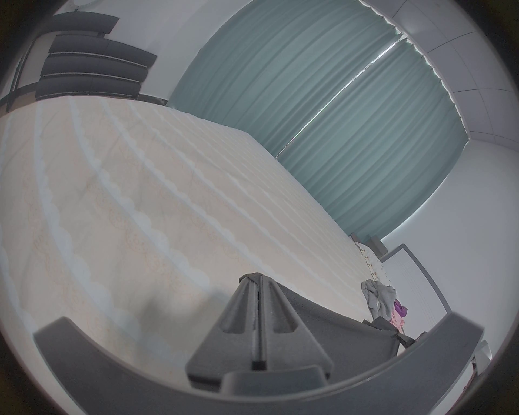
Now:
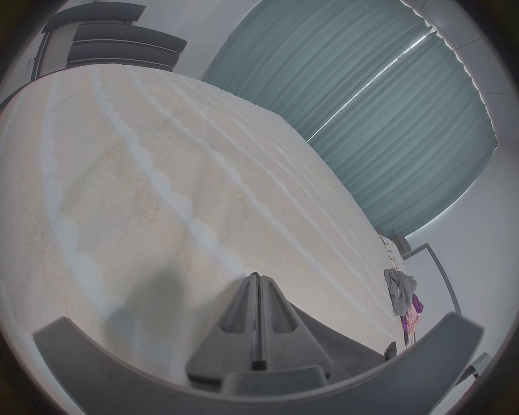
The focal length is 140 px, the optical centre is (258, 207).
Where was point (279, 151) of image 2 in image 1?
[234, 183]
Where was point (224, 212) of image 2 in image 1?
[148, 293]
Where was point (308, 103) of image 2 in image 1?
[277, 118]
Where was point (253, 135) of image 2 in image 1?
[202, 169]
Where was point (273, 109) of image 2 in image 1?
[243, 124]
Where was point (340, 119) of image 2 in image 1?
[308, 132]
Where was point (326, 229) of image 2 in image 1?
[286, 270]
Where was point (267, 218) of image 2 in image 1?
[202, 285]
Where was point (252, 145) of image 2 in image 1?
[197, 184]
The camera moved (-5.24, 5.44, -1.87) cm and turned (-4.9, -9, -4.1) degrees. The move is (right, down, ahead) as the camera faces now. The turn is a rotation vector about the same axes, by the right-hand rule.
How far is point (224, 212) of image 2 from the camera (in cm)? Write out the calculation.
In image 1: (148, 293)
Lens distortion: too large to triangulate
Depth ≈ 12.7 cm
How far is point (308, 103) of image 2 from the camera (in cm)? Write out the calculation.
In image 1: (277, 118)
Lens distortion: too large to triangulate
Depth ≈ 120.4 cm
